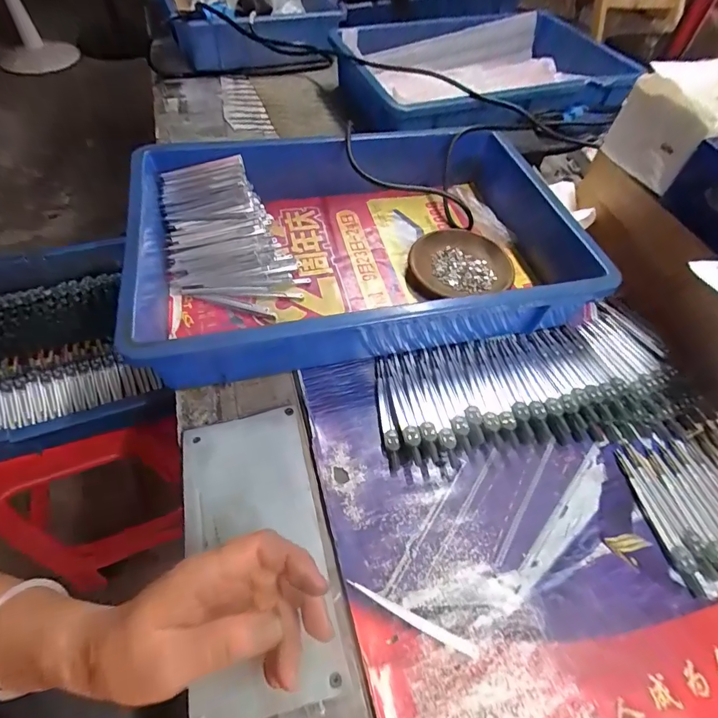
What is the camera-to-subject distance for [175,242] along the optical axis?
1.429 feet

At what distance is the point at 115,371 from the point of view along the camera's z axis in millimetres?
543

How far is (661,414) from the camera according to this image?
385 millimetres

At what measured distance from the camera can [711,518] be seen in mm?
333

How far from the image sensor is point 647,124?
0.411 meters

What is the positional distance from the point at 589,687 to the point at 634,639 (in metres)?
0.049

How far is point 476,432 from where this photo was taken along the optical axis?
1.160 feet

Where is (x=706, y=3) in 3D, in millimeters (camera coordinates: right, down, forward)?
(886, -905, 1070)

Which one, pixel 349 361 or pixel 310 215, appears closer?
pixel 349 361

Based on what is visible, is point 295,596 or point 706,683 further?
point 706,683

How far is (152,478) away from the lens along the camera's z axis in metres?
0.941

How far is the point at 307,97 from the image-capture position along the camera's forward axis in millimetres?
751

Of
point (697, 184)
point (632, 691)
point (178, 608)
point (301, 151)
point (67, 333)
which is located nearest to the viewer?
point (178, 608)

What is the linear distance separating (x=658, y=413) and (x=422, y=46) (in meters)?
0.697

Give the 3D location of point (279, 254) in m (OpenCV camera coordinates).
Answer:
(-0.086, -0.113, 0.454)

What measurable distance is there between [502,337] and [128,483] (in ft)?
2.852

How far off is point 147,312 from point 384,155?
34.2cm

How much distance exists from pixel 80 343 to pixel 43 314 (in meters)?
0.054

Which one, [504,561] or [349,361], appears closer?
[504,561]

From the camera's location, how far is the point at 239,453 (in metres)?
0.332

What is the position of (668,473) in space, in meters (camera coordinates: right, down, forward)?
(0.264, 0.098, 0.358)

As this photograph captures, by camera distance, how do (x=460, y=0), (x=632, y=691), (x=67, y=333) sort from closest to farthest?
(x=632, y=691) → (x=67, y=333) → (x=460, y=0)

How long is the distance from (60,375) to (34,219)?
112.9cm
